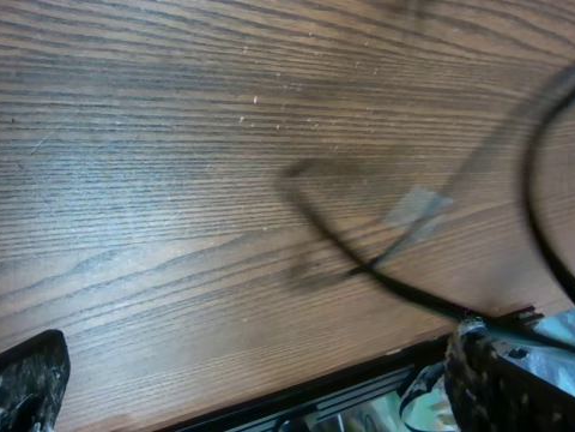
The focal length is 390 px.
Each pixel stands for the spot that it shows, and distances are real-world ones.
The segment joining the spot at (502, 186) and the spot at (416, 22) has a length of 7 in.
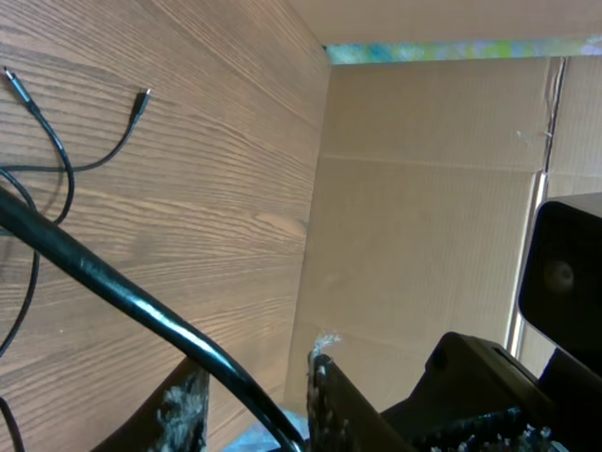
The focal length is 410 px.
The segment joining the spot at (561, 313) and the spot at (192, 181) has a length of 19 in.
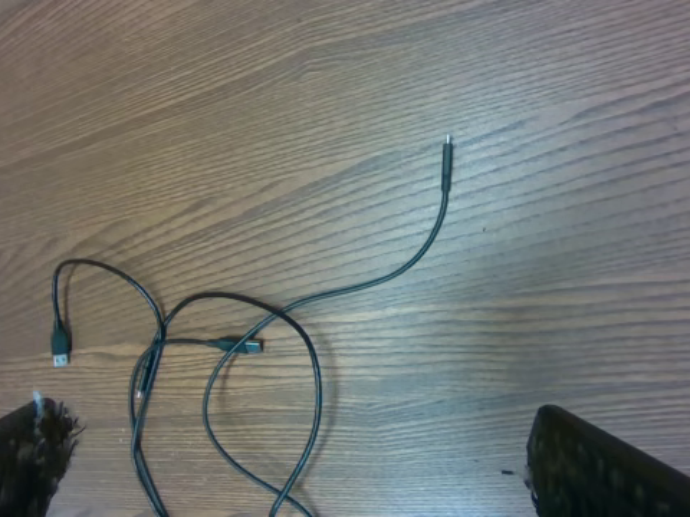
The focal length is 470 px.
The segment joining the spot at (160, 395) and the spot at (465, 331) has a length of 11 in.
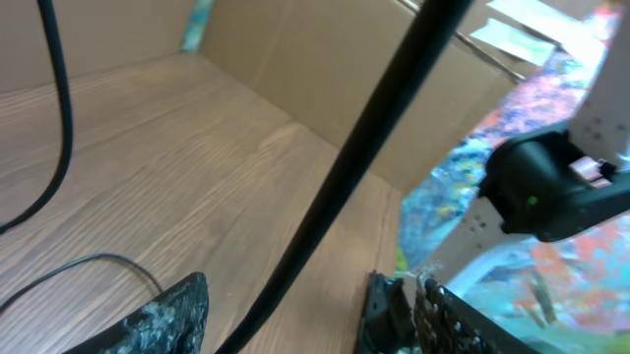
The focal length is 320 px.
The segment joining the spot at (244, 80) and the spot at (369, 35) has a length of 16 in.
